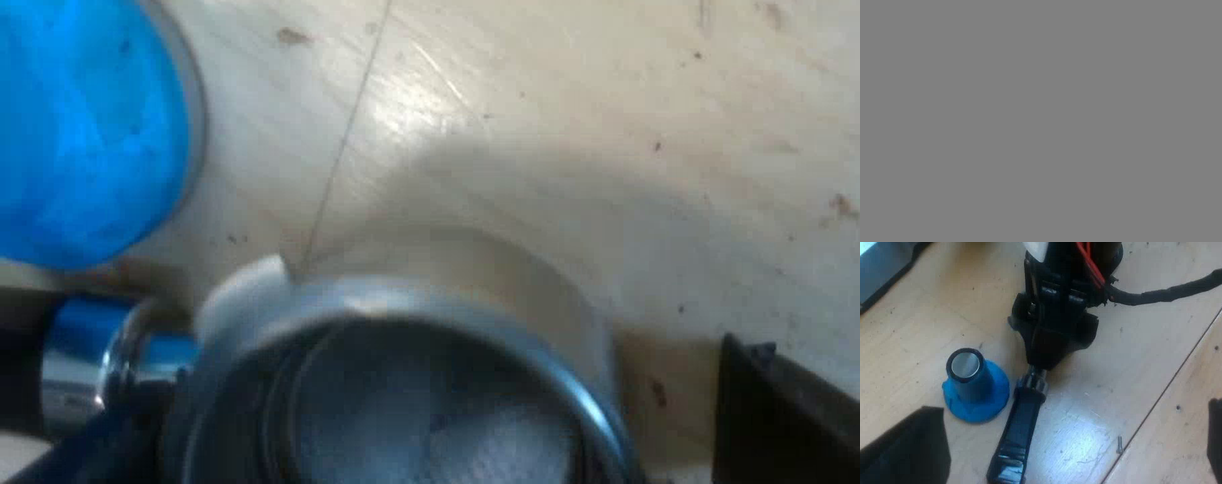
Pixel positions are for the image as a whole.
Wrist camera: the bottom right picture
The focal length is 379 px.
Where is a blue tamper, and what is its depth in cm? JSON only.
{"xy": [975, 383], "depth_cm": 25.4}
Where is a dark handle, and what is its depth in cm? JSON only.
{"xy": [1016, 433], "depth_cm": 28.1}
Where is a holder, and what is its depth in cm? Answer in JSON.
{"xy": [980, 404], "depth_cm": 29.0}
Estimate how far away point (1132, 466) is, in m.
0.302
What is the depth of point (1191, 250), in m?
0.387
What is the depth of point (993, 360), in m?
0.323
